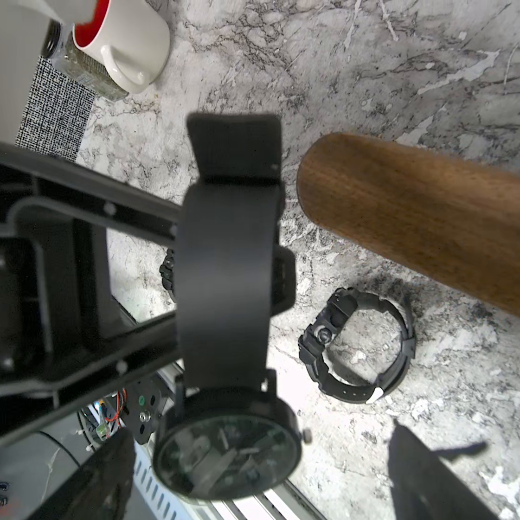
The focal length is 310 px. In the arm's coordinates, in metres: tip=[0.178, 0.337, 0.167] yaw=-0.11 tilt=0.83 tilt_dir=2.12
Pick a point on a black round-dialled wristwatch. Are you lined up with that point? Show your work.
Black round-dialled wristwatch: pixel (228, 462)
Spot straight below the gripper: (264, 447)
Gap right in the picture ≈ -0.004 m
Gap up in the picture ≈ 0.000 m
Picture right, in the arm's axes = (cos(yaw), sin(yaw)) = (cos(-0.11), sin(-0.11)) = (0.994, -0.110)
Picture up, in the arm's axes = (-sin(yaw), cos(yaw)) = (0.110, 0.994)
Move = gap right · picture right + gap up · picture up = -0.004 · (0.994, -0.110) + 0.000 · (0.110, 0.994) = (-0.004, 0.000) m
Goal = tip + move = (0.178, 0.337) + (-0.004, 0.000) = (0.174, 0.337) m
Length of the move = √((-0.004)² + 0.000²) = 0.004 m
Lined up (within 0.02 m)? 0.004 < 0.02, so yes
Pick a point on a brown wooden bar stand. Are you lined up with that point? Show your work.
Brown wooden bar stand: pixel (456, 226)
Spot straight below the gripper: (264, 447)
Gap right in the picture ≈ 0.052 m
Gap up in the picture ≈ 0.074 m
Picture right, in the arm's axes = (cos(yaw), sin(yaw)) = (cos(-0.11), sin(-0.11)) = (0.994, -0.110)
Picture up, in the arm's axes = (-sin(yaw), cos(yaw)) = (0.110, 0.994)
Move = gap right · picture right + gap up · picture up = 0.052 · (0.994, -0.110) + 0.074 · (0.110, 0.994) = (0.060, 0.068) m
Goal = tip + move = (0.178, 0.337) + (0.060, 0.068) = (0.238, 0.405) m
Length of the move = √(0.060² + 0.068²) = 0.091 m
Lined up (within 0.02 m)? 0.091 ≥ 0.02, so no
